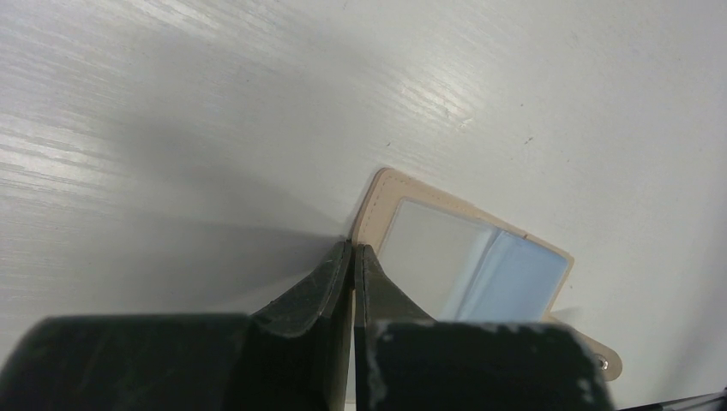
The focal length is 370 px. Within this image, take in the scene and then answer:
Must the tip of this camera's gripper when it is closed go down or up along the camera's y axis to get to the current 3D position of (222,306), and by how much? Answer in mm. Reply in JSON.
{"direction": "down", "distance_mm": 19}

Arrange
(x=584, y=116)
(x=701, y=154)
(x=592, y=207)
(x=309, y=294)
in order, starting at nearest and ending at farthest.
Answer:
(x=309, y=294) → (x=584, y=116) → (x=592, y=207) → (x=701, y=154)

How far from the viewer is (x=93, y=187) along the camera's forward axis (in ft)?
0.348

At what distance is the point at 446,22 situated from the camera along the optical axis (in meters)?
0.139

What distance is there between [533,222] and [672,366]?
363 mm

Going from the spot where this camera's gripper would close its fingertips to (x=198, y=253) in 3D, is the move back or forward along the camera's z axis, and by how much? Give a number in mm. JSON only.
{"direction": "back", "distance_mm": 23}

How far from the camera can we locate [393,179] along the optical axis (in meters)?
0.152

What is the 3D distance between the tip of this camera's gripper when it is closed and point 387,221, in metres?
0.019

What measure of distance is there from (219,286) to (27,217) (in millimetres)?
58

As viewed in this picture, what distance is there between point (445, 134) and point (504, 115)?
0.033 meters

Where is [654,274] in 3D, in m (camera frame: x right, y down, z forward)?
(0.236, 0.053, 0.303)

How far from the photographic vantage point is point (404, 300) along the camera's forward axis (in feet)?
0.292

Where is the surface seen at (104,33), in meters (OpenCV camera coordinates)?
(-0.069, -0.046, 0.096)

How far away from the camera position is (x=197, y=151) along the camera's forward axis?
11.5cm

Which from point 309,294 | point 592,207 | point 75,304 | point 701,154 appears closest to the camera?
point 309,294

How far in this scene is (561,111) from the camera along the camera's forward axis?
185mm

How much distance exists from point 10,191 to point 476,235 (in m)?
0.174

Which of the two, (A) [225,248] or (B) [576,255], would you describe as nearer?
(A) [225,248]

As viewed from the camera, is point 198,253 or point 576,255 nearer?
point 198,253

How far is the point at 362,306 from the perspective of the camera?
86 mm

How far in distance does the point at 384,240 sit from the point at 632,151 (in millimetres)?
175

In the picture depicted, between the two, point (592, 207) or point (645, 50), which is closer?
point (645, 50)

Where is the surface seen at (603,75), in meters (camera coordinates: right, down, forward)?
(0.121, -0.069, 0.190)

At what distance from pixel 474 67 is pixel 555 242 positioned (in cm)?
12.5

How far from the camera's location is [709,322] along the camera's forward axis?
41.5 cm

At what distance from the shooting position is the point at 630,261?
276 mm

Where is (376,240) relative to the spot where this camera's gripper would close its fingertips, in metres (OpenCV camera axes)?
(0.008, -0.004, 0.008)
